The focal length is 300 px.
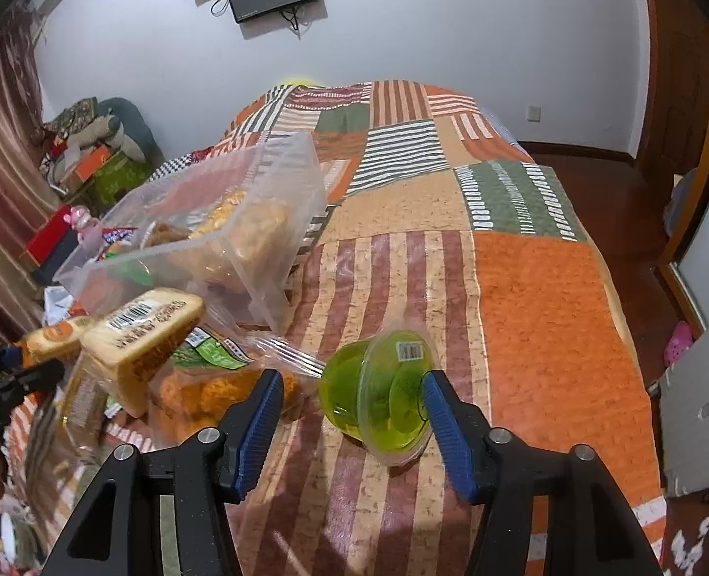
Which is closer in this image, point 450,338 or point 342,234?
point 450,338

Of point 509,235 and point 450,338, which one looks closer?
point 450,338

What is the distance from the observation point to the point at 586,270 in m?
0.167

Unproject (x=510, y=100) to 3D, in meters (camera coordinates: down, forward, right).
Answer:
(-1.009, 1.230, 0.825)

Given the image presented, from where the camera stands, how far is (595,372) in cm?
11.8

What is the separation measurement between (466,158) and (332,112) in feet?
1.206

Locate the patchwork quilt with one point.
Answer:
(532, 293)

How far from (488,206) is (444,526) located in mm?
207

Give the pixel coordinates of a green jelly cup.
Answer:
[385,396]

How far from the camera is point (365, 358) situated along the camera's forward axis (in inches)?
4.15

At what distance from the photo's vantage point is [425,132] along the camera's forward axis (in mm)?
456

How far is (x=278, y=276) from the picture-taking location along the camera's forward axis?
189mm

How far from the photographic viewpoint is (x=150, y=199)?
30.0cm

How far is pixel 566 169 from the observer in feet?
4.253

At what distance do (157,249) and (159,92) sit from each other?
176.2 cm

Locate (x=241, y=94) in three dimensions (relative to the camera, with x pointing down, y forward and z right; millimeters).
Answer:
(-1009, 1258, -578)

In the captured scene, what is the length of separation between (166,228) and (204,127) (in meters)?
1.574

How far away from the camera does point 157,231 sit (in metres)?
0.219
